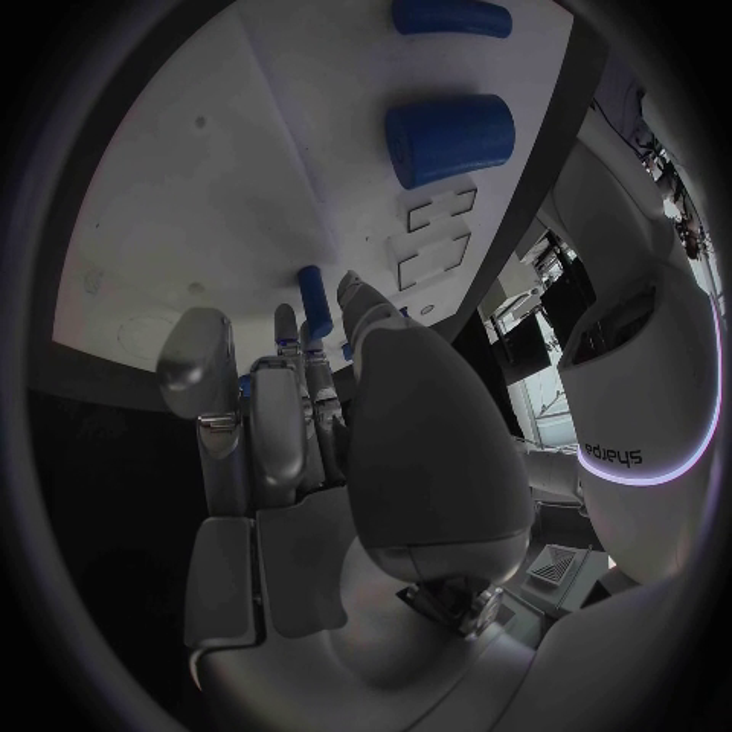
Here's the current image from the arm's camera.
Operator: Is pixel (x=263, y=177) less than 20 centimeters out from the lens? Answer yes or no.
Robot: Yes
